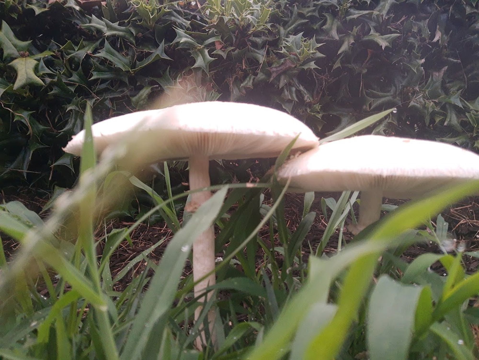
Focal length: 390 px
Q: i need the depth for the blurred grass blade at <356, 126>
A: approx. 11.3 in
Q: Do you know how wide the pale mushroom stem at <201, 242> is?
A: approx. 0.6 in
Q: Distance of the wide mushroom cap at <199, 132> relative to the pale mushroom stem at <201, 242>?
A: approx. 3.7 in
Q: Which is further into the scene, the pale mushroom stem at <201, 242> or the wide mushroom cap at <199, 132>?
A: the pale mushroom stem
Q: Give the depth of the holly leaf at <114, 57> relative to the camera.
A: approx. 17.9 in
